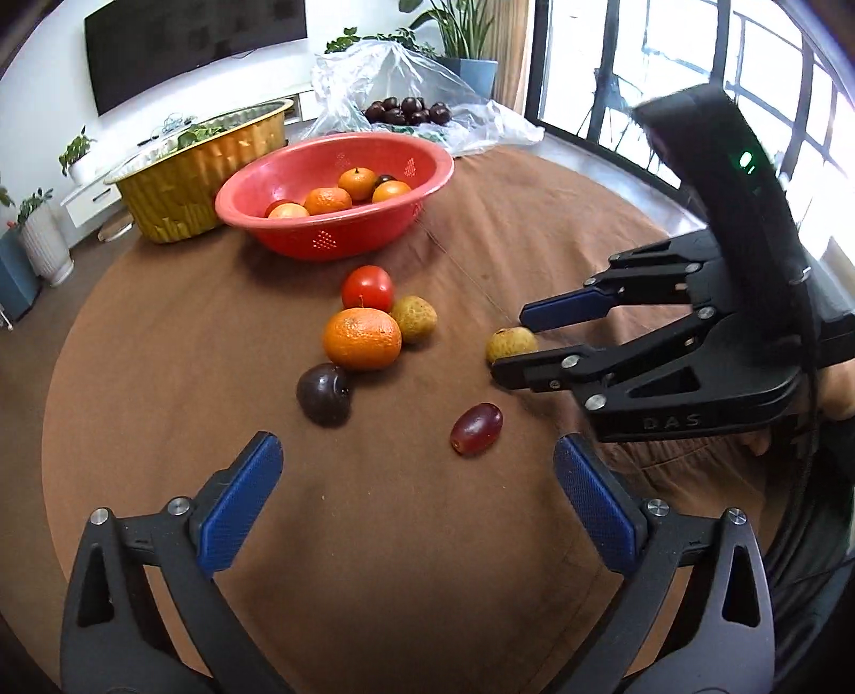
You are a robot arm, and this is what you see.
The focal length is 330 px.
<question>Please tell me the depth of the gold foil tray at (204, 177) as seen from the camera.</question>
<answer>22.9 cm</answer>
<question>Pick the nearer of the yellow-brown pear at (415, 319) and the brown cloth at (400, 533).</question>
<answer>the brown cloth</answer>
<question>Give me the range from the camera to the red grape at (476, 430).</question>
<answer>14.2 cm</answer>
